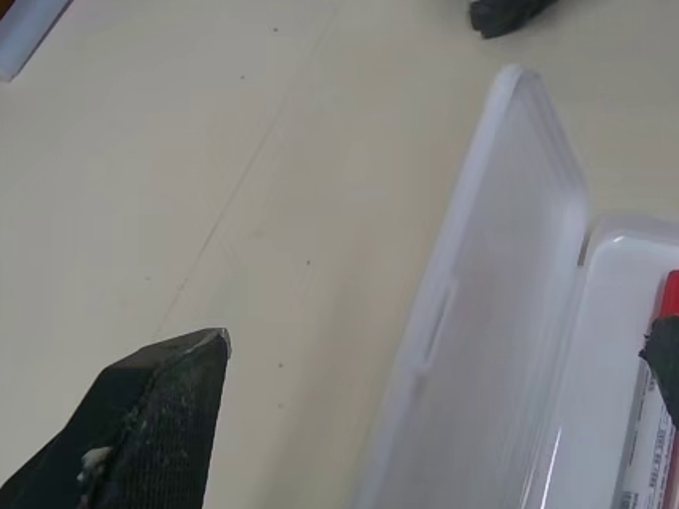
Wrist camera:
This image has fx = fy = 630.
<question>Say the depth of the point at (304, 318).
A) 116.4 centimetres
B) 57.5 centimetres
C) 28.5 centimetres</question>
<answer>C)</answer>
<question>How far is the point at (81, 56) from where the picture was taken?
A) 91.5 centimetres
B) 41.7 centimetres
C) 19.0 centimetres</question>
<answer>B)</answer>
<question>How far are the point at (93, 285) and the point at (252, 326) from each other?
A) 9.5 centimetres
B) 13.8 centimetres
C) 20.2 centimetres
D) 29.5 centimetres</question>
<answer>A)</answer>
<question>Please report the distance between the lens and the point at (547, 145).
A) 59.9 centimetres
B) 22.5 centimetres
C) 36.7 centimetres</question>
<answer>B)</answer>
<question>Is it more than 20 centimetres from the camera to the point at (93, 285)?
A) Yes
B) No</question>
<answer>A)</answer>
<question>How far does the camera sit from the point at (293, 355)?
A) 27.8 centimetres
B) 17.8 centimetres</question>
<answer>A)</answer>
